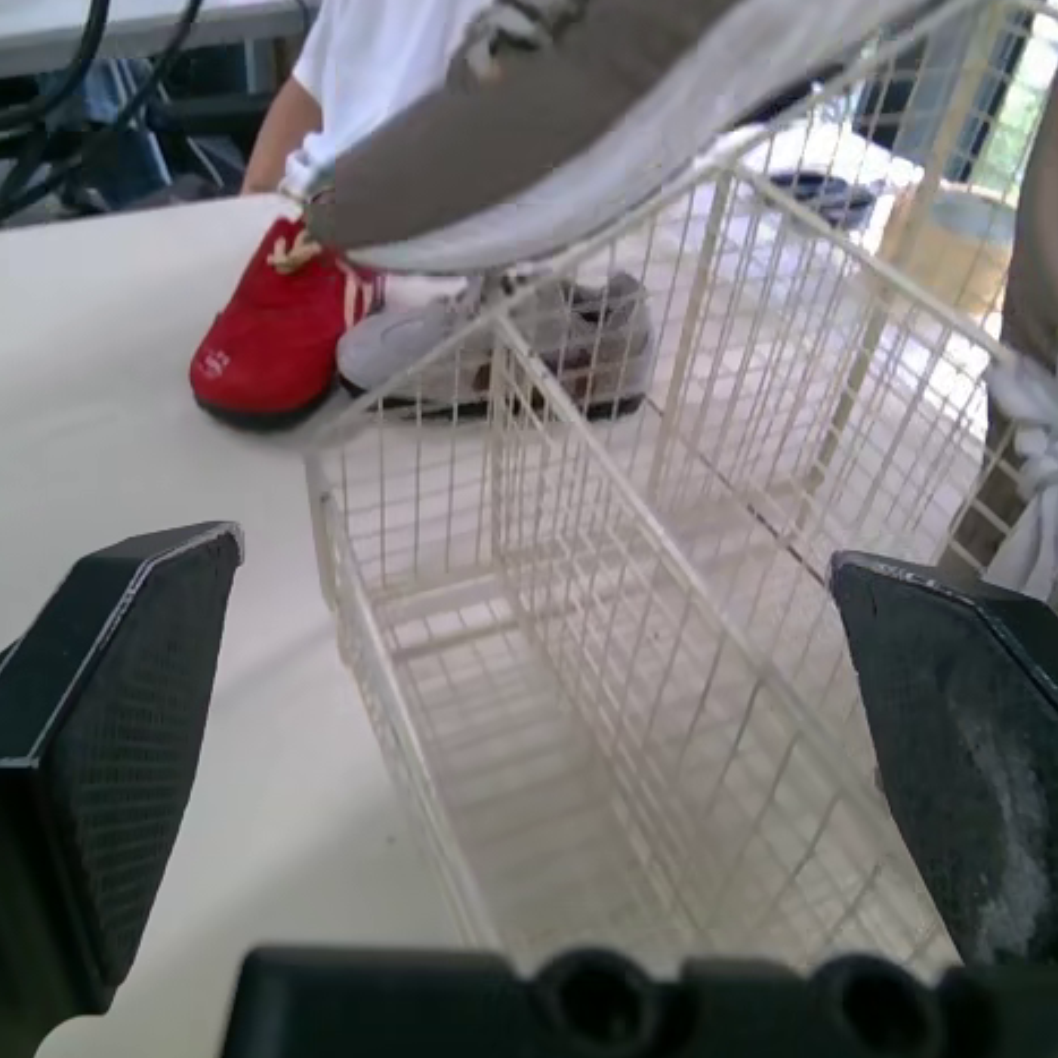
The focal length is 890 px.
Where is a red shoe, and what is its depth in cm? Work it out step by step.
Location: (261, 372)
Edges: (229, 301), (334, 364)
Size in the image = √((334 − 229)² + (364 − 301)²) = 122 px
Actual size ≈ 6.1 cm
Depth = focal length × actual size / size in the image = 890 × 6.1 / 122 = 44.5 cm
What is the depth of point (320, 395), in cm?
46.9
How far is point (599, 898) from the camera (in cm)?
27.5
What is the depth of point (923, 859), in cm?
8.0
